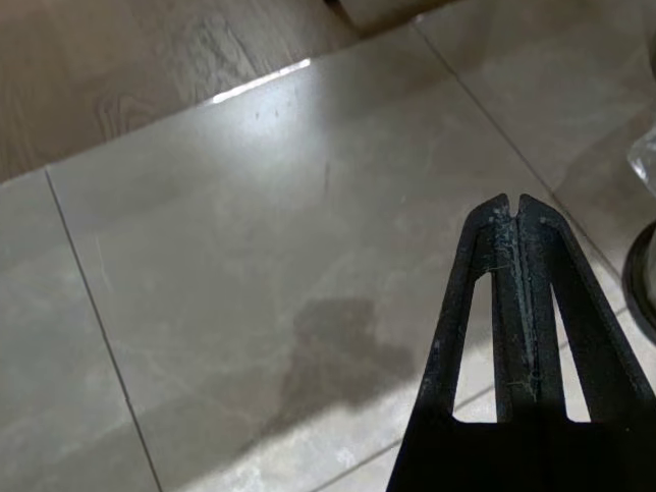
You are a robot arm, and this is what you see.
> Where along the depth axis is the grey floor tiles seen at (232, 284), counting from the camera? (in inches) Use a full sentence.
The depth of the grey floor tiles seen at (232, 284) is 35.7 in.
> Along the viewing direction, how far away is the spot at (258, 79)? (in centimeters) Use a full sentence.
The distance from the camera to the spot at (258, 79) is 110.8 cm.
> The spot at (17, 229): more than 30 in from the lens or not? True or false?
True.
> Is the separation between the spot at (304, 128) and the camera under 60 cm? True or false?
False.
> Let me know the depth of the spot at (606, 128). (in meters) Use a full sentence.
Measured from the camera, the spot at (606, 128) is 0.957 m away.
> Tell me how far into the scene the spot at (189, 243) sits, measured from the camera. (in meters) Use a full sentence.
The distance from the camera to the spot at (189, 243) is 0.952 m.
